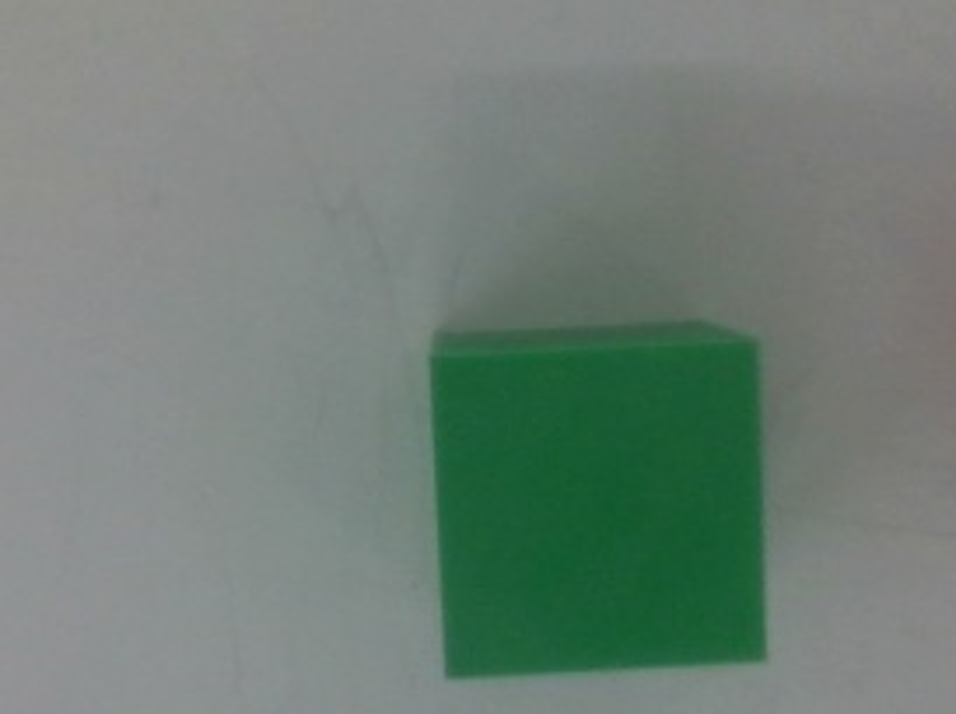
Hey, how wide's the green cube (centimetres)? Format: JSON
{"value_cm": 4.7}
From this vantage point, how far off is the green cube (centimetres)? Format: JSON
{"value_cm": 23.0}
